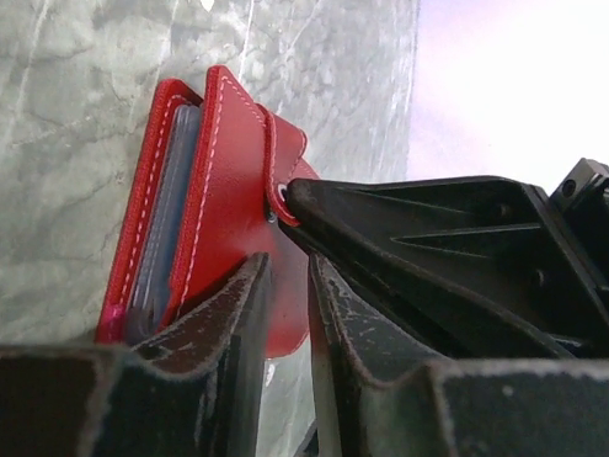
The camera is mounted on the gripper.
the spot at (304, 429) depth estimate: 29 cm
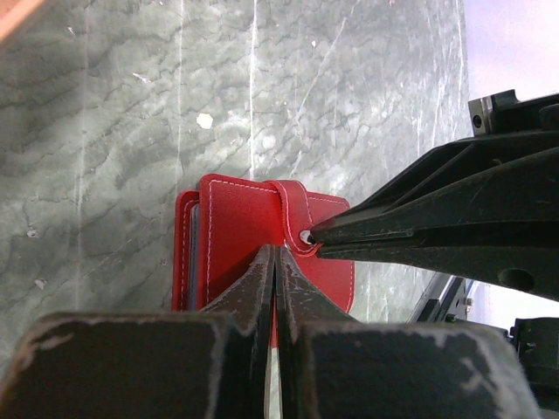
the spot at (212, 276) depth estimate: 13 cm
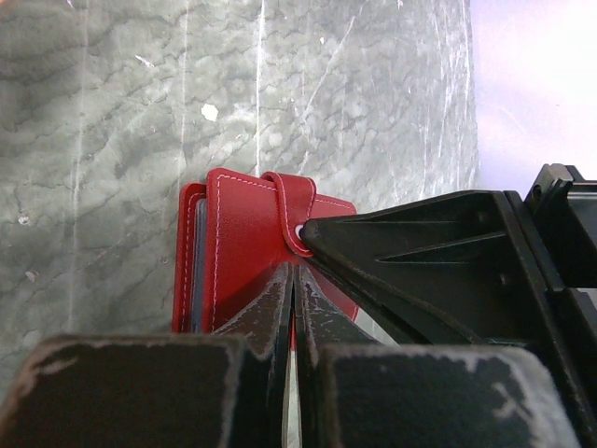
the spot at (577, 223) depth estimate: 12 cm
